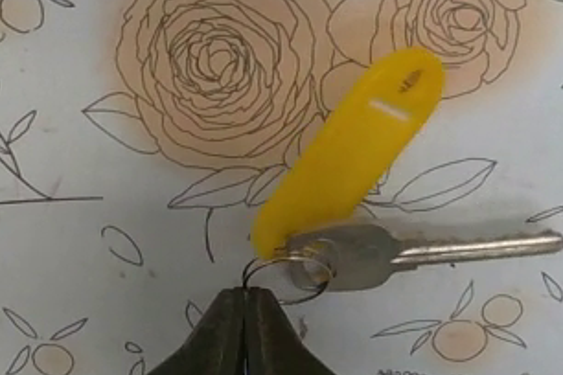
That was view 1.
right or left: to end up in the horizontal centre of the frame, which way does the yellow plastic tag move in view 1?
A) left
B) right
A) left
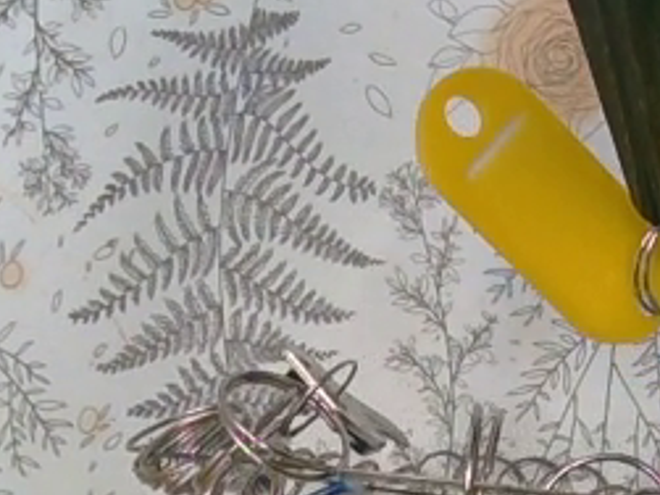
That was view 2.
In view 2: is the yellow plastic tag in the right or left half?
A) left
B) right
B) right
